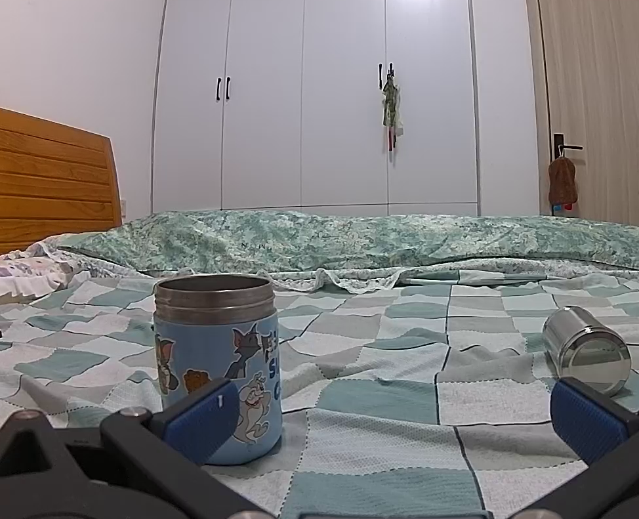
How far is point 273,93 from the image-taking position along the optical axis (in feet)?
8.032

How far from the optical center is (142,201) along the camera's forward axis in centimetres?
255.2

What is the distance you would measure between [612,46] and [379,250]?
6.398 ft

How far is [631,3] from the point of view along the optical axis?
6.590 feet

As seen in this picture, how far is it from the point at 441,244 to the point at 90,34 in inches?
74.90

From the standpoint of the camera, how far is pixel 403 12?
7.485ft

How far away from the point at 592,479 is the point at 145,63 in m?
2.847

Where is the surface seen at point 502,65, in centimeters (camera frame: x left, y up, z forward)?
(-88.6, 97.7, 219.6)

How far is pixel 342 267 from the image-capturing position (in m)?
1.175

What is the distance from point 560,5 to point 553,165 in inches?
35.51

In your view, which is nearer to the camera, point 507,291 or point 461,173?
point 507,291

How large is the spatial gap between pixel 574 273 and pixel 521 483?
3.023ft

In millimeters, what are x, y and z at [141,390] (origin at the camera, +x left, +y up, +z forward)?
(158, -112, 399)

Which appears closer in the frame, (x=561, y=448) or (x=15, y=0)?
(x=561, y=448)

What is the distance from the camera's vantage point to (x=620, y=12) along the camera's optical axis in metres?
2.029

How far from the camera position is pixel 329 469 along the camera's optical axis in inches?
10.77

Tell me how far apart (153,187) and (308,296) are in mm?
1908

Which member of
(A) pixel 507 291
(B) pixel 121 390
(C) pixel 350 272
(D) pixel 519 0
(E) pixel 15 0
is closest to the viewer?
(B) pixel 121 390

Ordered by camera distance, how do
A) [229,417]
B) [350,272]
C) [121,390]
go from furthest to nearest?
[350,272] > [121,390] > [229,417]

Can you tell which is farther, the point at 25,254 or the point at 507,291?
the point at 25,254

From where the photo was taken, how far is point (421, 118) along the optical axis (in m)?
2.297

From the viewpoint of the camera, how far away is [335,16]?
2.355 m

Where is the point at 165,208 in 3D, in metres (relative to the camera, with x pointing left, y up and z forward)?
(0.857, 0.278, 2.618)
